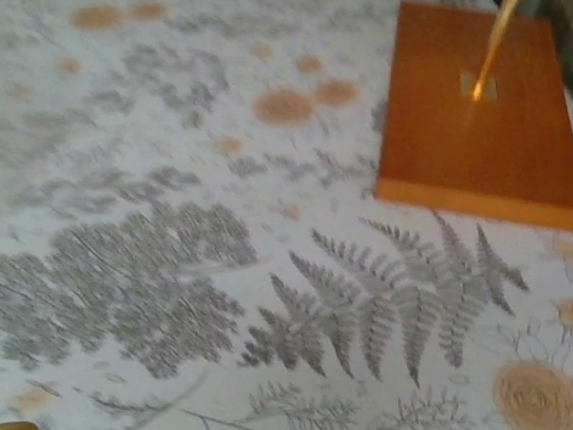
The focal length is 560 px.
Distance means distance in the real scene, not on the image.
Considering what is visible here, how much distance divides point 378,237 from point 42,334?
0.179 meters

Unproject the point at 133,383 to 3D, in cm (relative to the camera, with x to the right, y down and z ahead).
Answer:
(-6.8, 7.6, 25.0)

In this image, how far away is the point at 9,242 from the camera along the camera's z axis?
29.9 centimetres

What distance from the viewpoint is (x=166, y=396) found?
246 millimetres

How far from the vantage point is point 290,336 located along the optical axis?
0.883ft

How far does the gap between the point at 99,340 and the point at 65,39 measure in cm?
26.4

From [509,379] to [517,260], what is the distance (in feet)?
0.244

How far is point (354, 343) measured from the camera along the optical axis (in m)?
0.268

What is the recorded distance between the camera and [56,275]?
0.287m

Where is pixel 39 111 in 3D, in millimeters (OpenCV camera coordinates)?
(-162, -68, 372)

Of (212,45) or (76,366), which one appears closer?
(76,366)

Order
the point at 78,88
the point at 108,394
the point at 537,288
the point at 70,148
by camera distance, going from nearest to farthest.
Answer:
the point at 108,394 < the point at 537,288 < the point at 70,148 < the point at 78,88

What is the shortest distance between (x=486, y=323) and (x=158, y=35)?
0.320 meters

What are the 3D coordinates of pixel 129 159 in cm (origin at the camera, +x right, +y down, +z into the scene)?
(-9.5, -3.3, 34.5)

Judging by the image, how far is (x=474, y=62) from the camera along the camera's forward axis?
15.85 inches

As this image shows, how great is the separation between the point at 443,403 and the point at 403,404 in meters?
0.019

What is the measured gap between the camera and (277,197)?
0.330 metres

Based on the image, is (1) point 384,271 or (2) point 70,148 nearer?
(1) point 384,271

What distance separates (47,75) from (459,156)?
284 millimetres

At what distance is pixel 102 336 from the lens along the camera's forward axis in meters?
0.265

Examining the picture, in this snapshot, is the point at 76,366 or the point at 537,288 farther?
the point at 537,288

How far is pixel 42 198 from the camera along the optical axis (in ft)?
1.054

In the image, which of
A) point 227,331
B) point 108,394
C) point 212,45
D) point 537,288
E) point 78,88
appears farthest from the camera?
point 212,45
